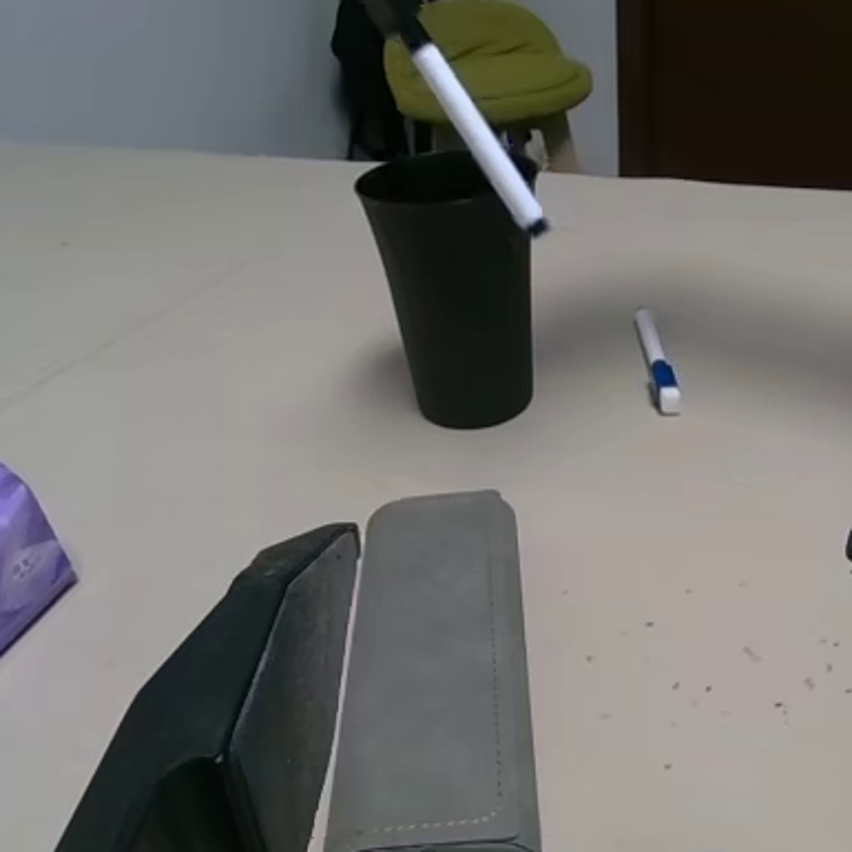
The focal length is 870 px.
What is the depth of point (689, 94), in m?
2.148
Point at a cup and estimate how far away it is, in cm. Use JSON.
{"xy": [456, 255], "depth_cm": 36.5}
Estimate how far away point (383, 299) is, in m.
0.559
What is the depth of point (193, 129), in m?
1.837
